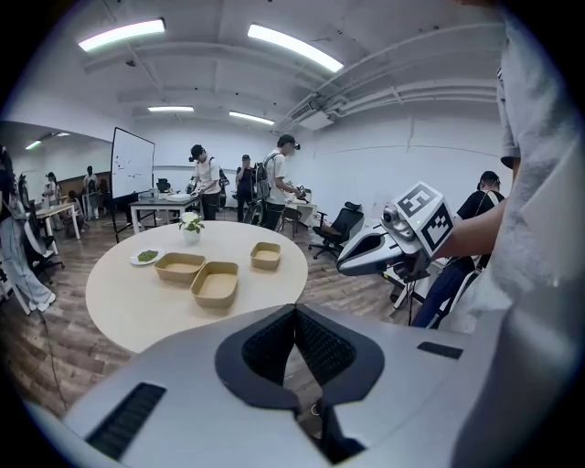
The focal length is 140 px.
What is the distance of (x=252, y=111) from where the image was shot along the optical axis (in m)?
3.074

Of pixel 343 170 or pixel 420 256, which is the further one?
pixel 343 170

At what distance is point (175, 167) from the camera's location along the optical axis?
10.576 feet

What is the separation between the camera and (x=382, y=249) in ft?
0.630

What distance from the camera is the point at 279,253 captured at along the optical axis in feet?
2.104

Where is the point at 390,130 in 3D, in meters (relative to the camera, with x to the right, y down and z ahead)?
(1.706, -1.824, 1.740)

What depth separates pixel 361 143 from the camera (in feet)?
7.596

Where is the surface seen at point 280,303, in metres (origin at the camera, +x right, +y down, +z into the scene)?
(-0.033, 0.196, 0.373)

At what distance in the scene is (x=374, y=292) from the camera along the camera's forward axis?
65.93 inches

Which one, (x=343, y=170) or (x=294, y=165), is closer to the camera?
(x=343, y=170)

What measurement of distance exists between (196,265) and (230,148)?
15.528 ft

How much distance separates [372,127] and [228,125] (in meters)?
4.110

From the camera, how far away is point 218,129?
342.4cm

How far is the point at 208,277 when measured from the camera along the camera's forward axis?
408 millimetres

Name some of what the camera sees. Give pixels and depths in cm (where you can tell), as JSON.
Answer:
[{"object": "plate", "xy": [147, 257]}, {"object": "table", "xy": [120, 312]}, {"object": "small potted plant", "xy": [190, 226], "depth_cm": 58.3}, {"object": "containers", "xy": [217, 284], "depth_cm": 38.7}, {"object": "whiteboard", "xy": [132, 164]}]

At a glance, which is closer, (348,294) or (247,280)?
(247,280)

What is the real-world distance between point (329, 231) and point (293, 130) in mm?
4126

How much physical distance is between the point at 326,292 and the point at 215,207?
2.290 meters
